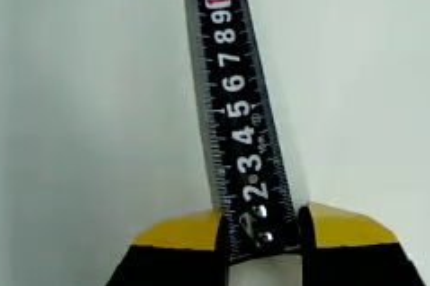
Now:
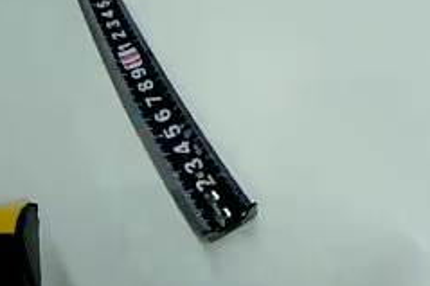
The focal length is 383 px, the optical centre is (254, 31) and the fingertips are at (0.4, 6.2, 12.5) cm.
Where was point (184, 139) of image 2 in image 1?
[248, 121]
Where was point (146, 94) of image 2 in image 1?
[222, 48]
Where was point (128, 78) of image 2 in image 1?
[206, 19]
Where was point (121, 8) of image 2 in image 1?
out of view
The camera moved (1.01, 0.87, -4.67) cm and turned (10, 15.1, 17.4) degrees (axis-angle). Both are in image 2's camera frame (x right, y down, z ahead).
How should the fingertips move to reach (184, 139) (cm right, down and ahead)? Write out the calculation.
In image 1: (248, 121)
Lens distortion: small
Without the rotation = (248, 121) rotated by (-10, -15.1, -17.4) degrees = (183, 212)
Disparity in y = 212 - 139 = 73 px
Pixels from centre = 212 - 31 = 181 px
Depth = (focal length * move down - pixels from centre * move ahead) / disparity = (383 * 0.87 - 181 * (-4.67)) / 73 = (333.21 - (-845.27)) / 73 = 1178.48 / 73 = 16.1 cm
Right of the camera ≈ -3.1 cm
Down from the camera ≈ 4.8 cm
Offset = (right, down, depth) - fingertips = (-3.1, 4.8, 16.1) - (0.4, 6.2, 12.5) = (-3.5, -1.4, 3.6) cm
Between the fingers? no
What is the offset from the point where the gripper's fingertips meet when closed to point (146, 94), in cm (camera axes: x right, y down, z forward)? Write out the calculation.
In image 1: (222, 48)
Lens distortion: small
Without the rotation = (222, 48) rotated by (-10, -15.1, -17.4) degrees = (133, 144)
Disparity in y = 144 - 94 = 50 px
Pixels from centre = 144 - 31 = 113 px
Depth = (focal length * move down - pixels from centre * move ahead) / disparity = (383 * 0.87 - 113 * (-4.67)) / 50 = (333.21 - (-527.71)) / 50 = 860.92 / 50 = 17.2 cm
Right of the camera ≈ -5.0 cm
Down from the camera ≈ 2.9 cm
Offset = (right, down, depth) - fingertips = (-5.0, 2.9, 17.2) - (0.4, 6.2, 12.5) = (-5.4, -3.3, 4.7) cm
Between the fingers? no
